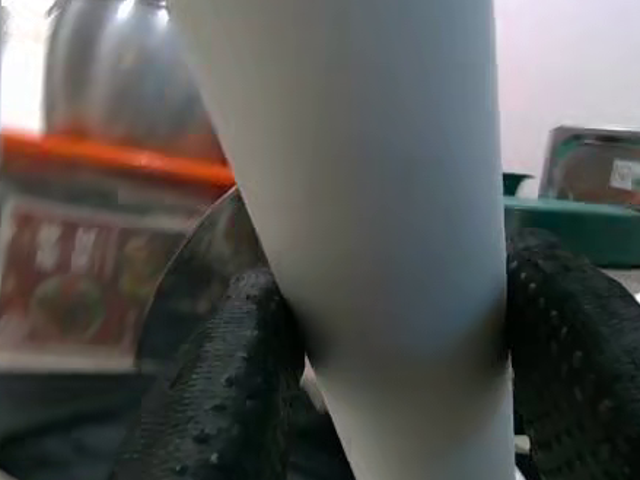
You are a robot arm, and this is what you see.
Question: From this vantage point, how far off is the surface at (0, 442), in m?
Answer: 0.518 m

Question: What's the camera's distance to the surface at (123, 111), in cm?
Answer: 80.2 cm

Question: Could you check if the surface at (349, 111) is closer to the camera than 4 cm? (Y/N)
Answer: N

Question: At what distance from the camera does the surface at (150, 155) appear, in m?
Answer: 0.796 m

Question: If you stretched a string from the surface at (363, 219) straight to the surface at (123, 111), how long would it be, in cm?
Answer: 79.9 cm

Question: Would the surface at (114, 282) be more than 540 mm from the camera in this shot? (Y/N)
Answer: Y

